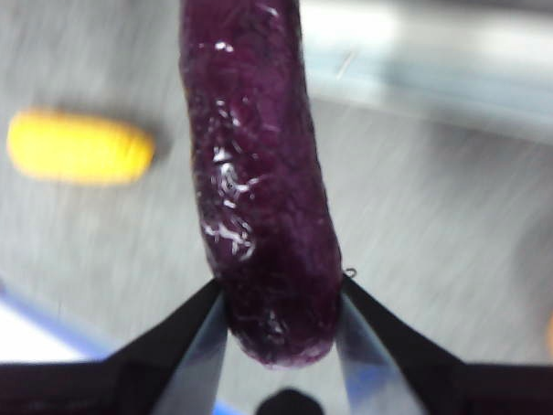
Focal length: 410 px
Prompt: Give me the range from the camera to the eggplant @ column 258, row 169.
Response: 10.0 centimetres

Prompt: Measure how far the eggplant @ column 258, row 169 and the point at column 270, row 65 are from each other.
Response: 2.5 centimetres

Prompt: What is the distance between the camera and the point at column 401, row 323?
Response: 9.8 centimetres

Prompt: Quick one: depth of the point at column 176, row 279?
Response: 32.0 centimetres

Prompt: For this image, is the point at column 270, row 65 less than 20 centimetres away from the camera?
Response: yes

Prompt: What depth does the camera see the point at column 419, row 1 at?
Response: 23.0 centimetres

